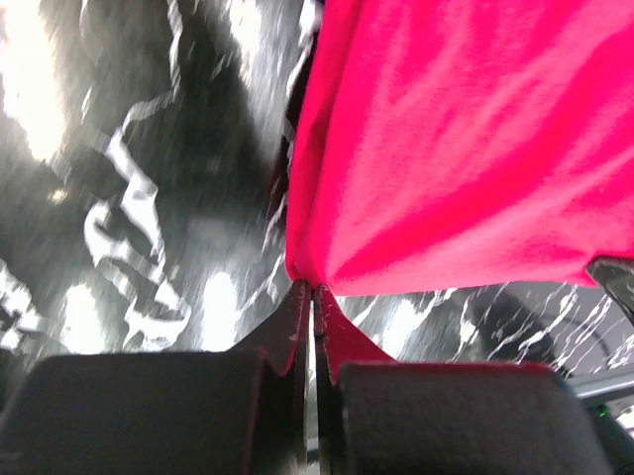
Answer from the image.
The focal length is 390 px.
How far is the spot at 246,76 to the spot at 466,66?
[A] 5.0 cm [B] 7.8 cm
[B]

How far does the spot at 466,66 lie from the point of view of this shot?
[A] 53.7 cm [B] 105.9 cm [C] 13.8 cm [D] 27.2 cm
[C]

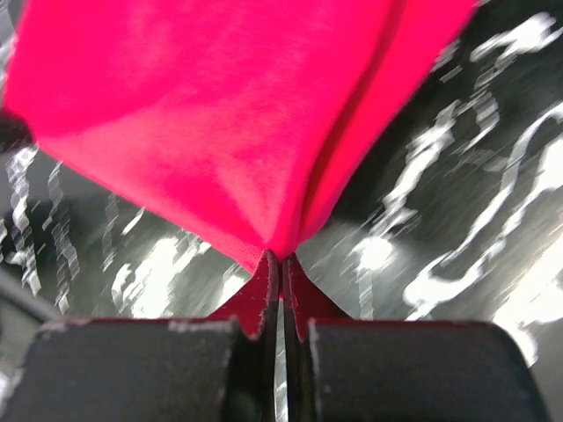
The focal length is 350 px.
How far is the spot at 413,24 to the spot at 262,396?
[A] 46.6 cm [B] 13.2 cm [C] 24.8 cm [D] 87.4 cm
[B]

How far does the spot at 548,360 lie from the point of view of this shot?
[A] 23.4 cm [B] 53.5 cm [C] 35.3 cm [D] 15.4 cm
[D]

